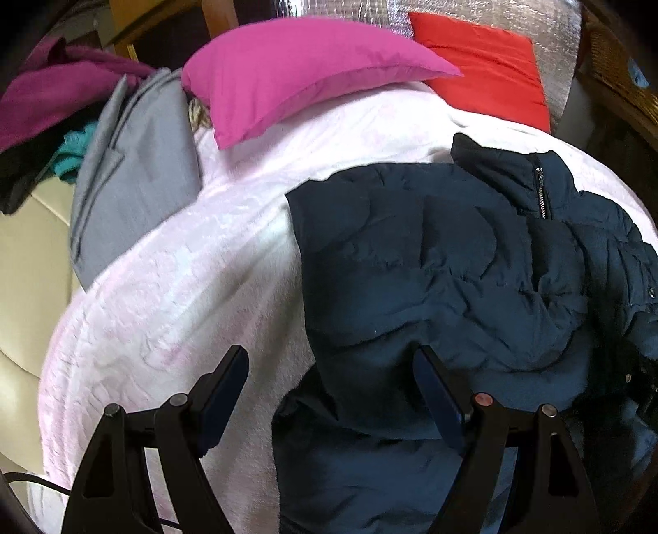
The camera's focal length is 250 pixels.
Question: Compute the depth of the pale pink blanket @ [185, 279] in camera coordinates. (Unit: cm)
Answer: ~22.8cm

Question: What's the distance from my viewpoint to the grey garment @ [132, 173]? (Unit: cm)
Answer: ~27.3cm

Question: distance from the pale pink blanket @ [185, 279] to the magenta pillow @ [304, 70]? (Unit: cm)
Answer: ~26.6cm

